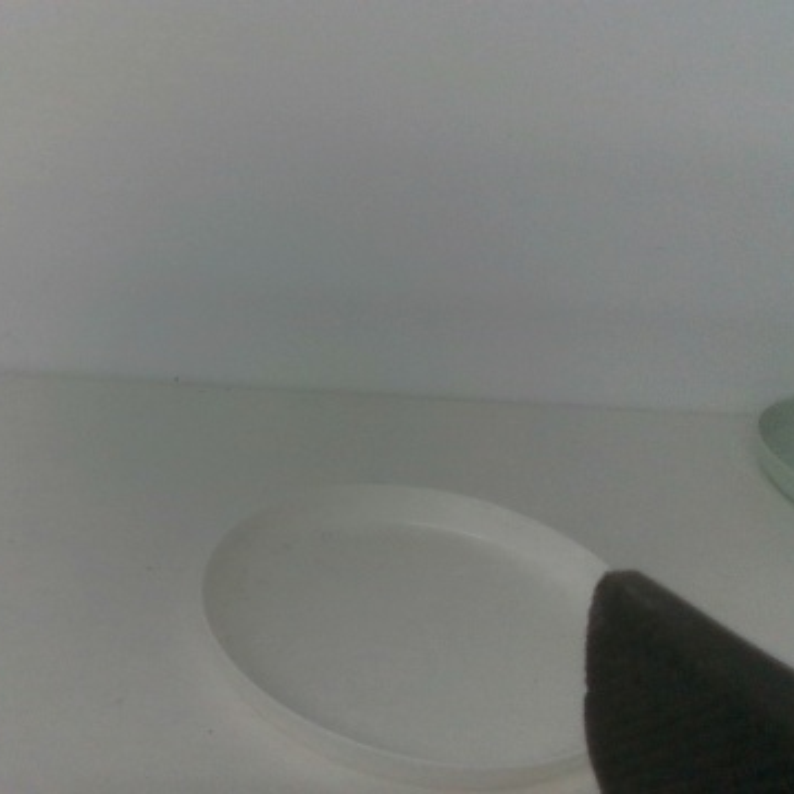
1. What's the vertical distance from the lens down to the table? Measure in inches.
10.6 inches.
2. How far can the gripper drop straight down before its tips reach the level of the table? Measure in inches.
7.5 inches.
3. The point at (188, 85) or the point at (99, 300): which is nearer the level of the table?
The point at (99, 300).
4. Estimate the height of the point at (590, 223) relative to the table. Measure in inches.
4.8 inches.
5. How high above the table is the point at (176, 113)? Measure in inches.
6.9 inches.
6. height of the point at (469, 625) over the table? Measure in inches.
0.0 inches.
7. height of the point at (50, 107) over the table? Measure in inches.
6.8 inches.
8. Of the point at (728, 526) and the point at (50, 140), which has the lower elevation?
The point at (728, 526).
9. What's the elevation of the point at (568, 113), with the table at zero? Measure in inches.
7.4 inches.
